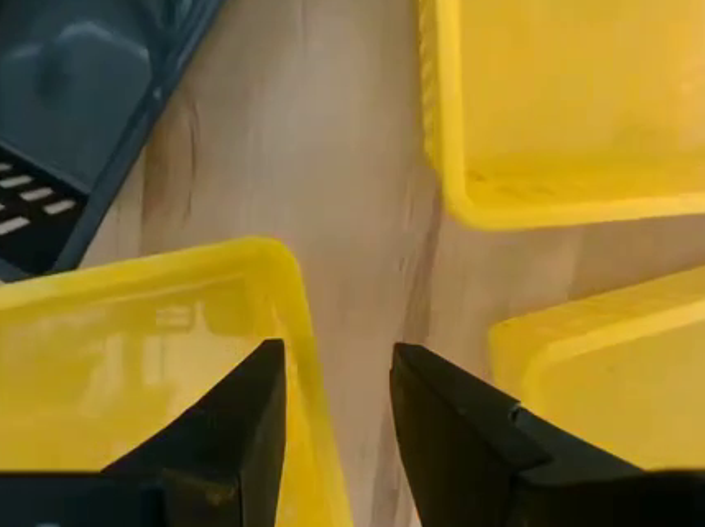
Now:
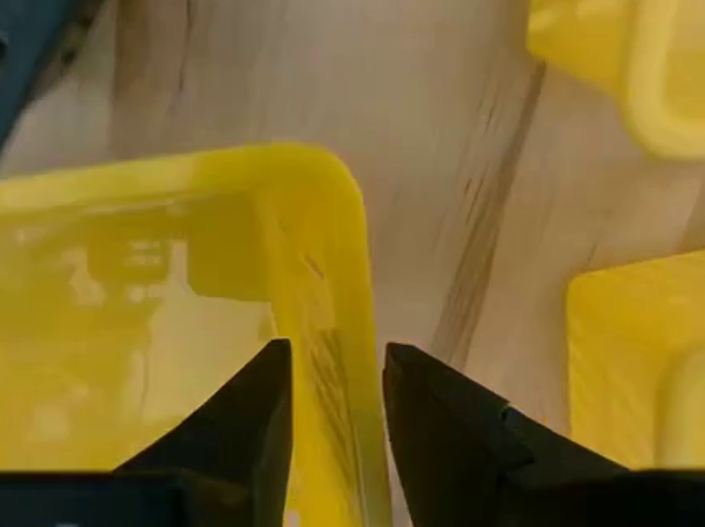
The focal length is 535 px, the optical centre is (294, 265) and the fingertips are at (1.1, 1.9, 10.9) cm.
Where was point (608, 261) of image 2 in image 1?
[518, 311]
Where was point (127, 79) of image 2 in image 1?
[152, 202]
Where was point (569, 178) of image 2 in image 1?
[477, 253]
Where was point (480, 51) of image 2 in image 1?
[397, 169]
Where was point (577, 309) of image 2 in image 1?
[497, 349]
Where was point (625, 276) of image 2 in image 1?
[528, 321]
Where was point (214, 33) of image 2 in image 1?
[212, 167]
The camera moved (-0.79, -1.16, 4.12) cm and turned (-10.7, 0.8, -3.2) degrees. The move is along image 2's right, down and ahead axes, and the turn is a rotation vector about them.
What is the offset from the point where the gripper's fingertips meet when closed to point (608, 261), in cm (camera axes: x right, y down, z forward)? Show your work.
Match in image 1: (518, 311)
Lens distortion: small
Without the rotation = (518, 311) rotated by (10.7, -0.8, 3.2) degrees = (509, 223)
Disparity in x = 509 - 608 = -99 px
Pixels from centre = 509 - 294 = 215 px
Depth = (focal length * move right - pixels from centre * move ahead) / disparity = (535 * (-0.79) - 215 * 4.12) / (-99) = (-422.65 - 885.8) / (-99) = -1308.45 / (-99) = 13.2 cm
Right of the camera = (x - centre x) * depth / focal length = (608 - 294) * 13.2 / 535 = 7.7 cm
Down from the camera = (y - centre y) * depth / focal length = (261 - 265) * 13.2 / 535 = -0.1 cm
From the fingertips = (right, down, depth) - fingertips = (7.7, -0.1, 13.2) - (1.1, 1.9, 10.9) = (6.6, -2.0, 2.3) cm
Between the fingers? no
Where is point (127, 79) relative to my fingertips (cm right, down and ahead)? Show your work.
Match in image 1: (152, 202)
Lens distortion: small
Without the rotation = (152, 202) rotated by (10.7, -0.8, 3.2) degrees = (145, 88)
Disparity in x = 145 - 127 = 18 px
Pixels from centre = 145 - 294 = -149 px
Depth = (focal length * move right - pixels from centre * move ahead) / disparity = (535 * (-0.79) - (-149) * 4.12) / 18 = (-422.65 - (-613.88)) / 18 = 191.23 / 18 = 10.6 cm
Right of the camera = (x - centre x) * depth / focal length = (127 - 294) * 10.6 / 535 = -3.3 cm
Down from the camera = (y - centre y) * depth / focal length = (79 - 265) * 10.6 / 535 = -3.7 cm
From the fingertips = (right, down, depth) - fingertips = (-3.3, -3.7, 10.6) - (1.1, 1.9, 10.9) = (-4.4, -5.6, -0.3) cm
Between the fingers? no
